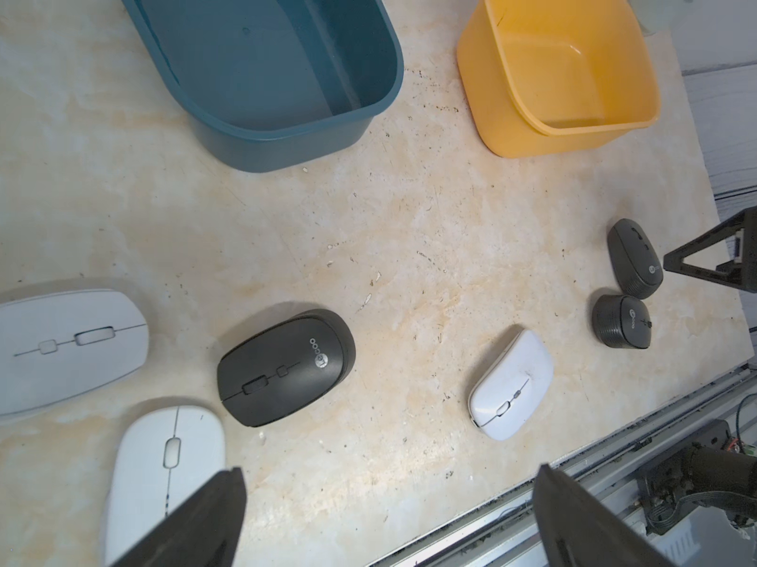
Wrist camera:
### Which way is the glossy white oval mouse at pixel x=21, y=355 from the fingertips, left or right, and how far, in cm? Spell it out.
Left eighteen centimetres

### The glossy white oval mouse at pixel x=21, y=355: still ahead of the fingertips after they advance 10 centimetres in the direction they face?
No

